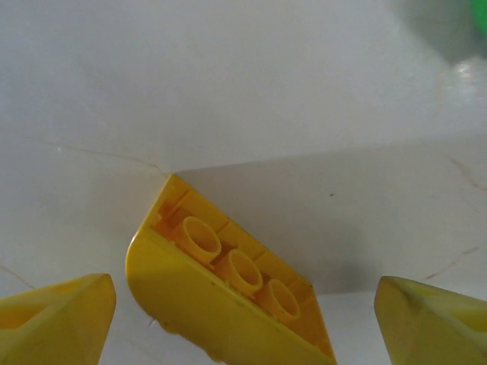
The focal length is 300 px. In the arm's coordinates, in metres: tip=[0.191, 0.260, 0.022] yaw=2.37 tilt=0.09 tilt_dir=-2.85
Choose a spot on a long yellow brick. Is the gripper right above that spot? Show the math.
Long yellow brick: at (229, 297)
Spot straight below the gripper: (246, 289)
Error right in the picture ≈ -0.005 m
Error up in the picture ≈ 0.016 m (measured parallel to the ground, though from here the point appears below the landing spot)
Picture right, in the arm's axes = (cos(yaw), sin(yaw)) = (cos(2.37), sin(2.37)) = (-0.717, 0.697)
Picture up, in the arm's axes = (-sin(yaw), cos(yaw)) = (-0.697, -0.717)
Move = error right * picture right + error up * picture up = -0.005 * (-0.717, 0.697) + 0.016 * (-0.697, -0.717) = (-0.008, -0.015) m
Goal = tip + move = (0.191, 0.260) + (-0.008, -0.015) = (0.183, 0.245) m
Length of the move = sqrt((-0.008)^2 + (-0.015)^2) = 0.017 m
Lined up (within 0.02 m)? 0.017 < 0.02, so yes
